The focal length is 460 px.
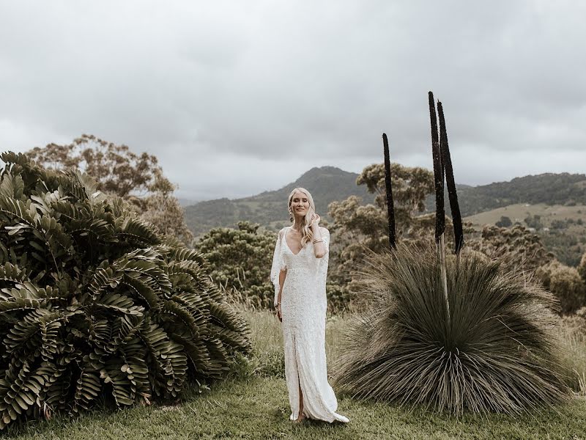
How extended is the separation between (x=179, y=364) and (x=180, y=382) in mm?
172

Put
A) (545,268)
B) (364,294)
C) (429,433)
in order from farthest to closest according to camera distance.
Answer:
(545,268), (364,294), (429,433)

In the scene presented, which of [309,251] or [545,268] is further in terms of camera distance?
[545,268]

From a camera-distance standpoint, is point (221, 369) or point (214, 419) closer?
point (214, 419)

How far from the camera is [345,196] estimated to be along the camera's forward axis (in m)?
51.0

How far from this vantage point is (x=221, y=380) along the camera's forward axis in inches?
213

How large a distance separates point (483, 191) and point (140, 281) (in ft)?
184

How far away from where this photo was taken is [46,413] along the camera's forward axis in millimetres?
4210

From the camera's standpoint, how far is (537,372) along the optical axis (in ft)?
15.0

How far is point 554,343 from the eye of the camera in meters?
4.73

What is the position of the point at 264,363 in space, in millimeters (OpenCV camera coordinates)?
(-384, 1909, 6153)

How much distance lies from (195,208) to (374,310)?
172ft

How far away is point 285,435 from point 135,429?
4.43 feet

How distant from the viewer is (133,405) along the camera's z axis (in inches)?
181

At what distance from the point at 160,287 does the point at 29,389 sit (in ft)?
4.68

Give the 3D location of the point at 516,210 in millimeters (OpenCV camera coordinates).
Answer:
(25495, -1124, 51980)

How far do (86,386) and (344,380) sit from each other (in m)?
2.58

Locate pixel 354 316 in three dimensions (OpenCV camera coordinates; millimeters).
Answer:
(756, 1175, 5599)

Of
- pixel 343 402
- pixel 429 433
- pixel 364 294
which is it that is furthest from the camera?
pixel 364 294

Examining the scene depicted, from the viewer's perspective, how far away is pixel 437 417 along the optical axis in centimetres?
424

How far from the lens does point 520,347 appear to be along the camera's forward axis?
4661mm

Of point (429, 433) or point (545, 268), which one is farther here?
point (545, 268)

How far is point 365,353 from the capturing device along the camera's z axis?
4957 millimetres
